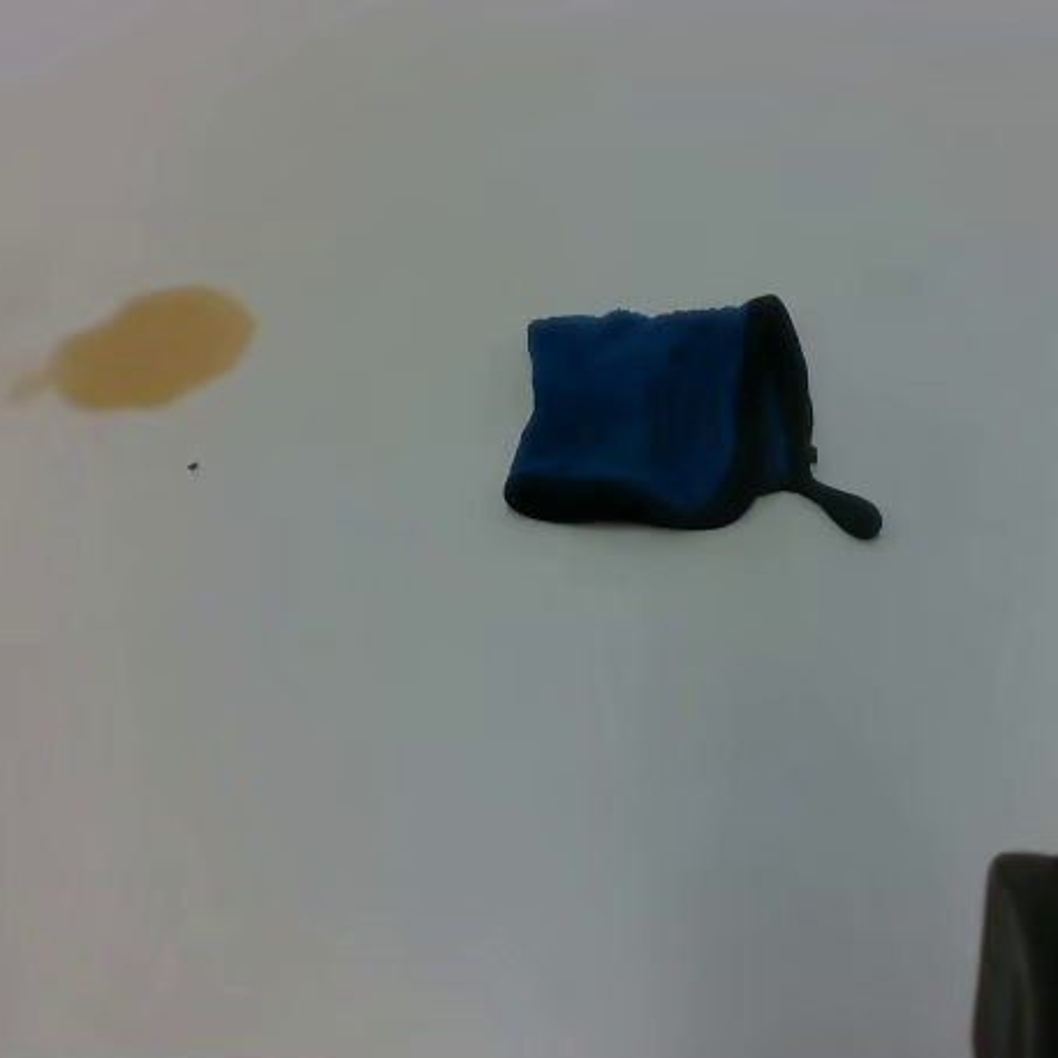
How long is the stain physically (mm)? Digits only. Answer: 86
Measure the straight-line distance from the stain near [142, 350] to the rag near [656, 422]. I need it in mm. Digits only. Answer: 232
